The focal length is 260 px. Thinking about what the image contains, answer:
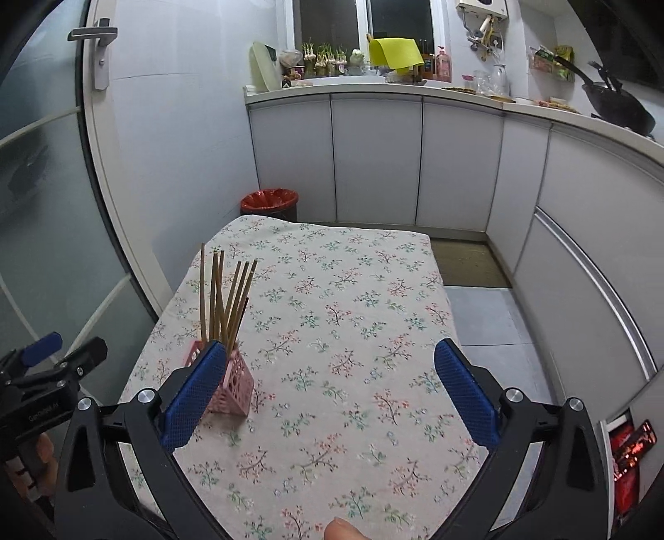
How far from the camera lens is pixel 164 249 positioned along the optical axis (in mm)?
649

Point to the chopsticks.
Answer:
(232, 299)

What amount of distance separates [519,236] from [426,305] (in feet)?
2.280

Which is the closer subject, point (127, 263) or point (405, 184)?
point (127, 263)

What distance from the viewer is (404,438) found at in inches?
11.16

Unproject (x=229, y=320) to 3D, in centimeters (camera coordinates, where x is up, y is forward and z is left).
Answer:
(-6.0, 29.5, 12.7)

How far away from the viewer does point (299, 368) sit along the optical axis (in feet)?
1.296

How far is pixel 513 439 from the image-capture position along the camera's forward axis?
0.046m

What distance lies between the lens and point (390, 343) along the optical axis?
42.4 centimetres

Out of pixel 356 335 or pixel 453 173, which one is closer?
pixel 356 335

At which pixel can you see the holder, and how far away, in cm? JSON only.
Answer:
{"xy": [236, 384], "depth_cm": 30.4}

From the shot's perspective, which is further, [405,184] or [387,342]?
[405,184]

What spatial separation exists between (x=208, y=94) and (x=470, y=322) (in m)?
1.286

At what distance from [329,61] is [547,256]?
63.22 inches

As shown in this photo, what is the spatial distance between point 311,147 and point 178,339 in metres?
0.981

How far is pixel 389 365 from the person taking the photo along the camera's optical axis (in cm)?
38.7

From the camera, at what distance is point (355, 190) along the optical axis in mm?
1178

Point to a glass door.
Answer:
(41,208)

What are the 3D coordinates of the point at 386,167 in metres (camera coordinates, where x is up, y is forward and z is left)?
(0.475, 1.086, -0.250)

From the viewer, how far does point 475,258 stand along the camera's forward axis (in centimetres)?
113.5
